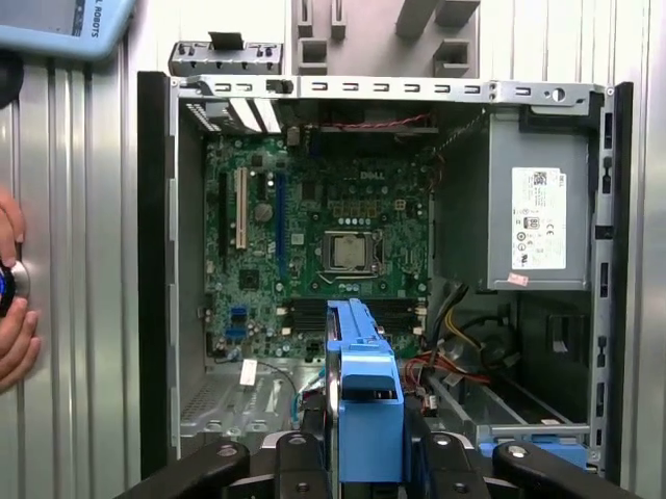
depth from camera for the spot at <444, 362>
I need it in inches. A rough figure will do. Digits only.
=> 16
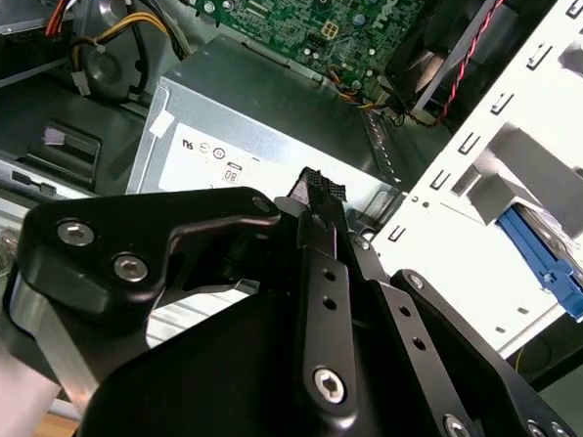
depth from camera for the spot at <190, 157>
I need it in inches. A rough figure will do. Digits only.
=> 8
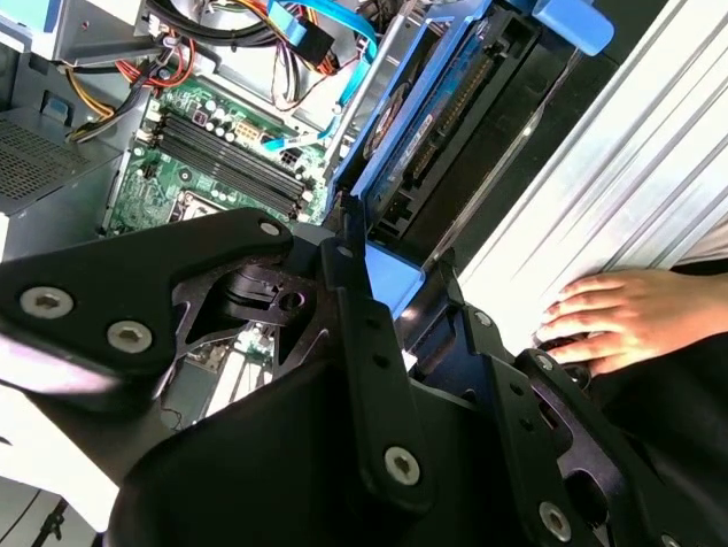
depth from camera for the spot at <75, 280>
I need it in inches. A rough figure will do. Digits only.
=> 3
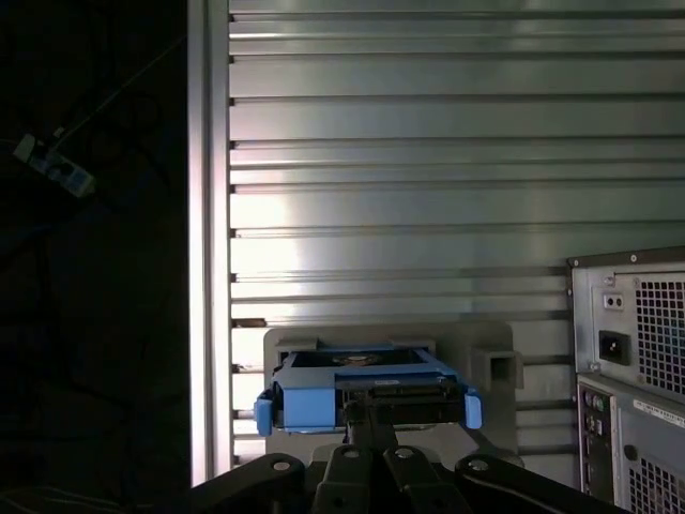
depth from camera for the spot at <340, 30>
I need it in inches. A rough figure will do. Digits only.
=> 15
